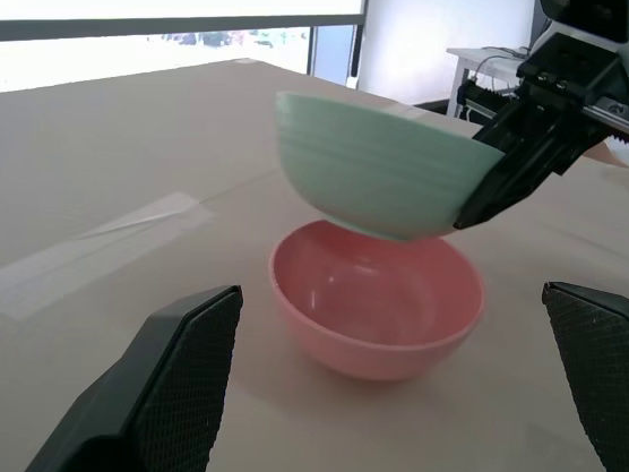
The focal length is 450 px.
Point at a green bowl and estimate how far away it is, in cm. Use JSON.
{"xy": [387, 176], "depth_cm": 19.9}
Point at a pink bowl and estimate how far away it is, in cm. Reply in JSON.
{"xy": [377, 309], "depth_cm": 32.0}
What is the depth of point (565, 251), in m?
0.439
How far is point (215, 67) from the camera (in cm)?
84.0
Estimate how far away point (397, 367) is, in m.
0.235
